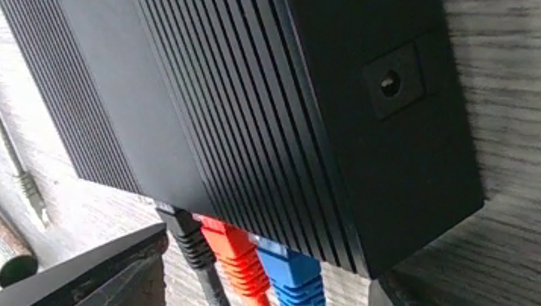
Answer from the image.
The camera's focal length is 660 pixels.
**Question:** Depth to the spot at (290, 109), please.
**Answer:** 9.9 cm

**Question:** What distance separates the spot at (519, 211) from the camera?
**Answer:** 10.8 cm

**Question:** Which is the more faraway one, the spot at (255, 82) or the spot at (138, 20)?
**Answer:** the spot at (138, 20)

**Question:** I'd like the distance from the camera to the spot at (332, 297).
**Answer:** 17.3 cm

**Question:** What distance is the spot at (261, 159) from the camera at?
**Answer:** 11.1 cm

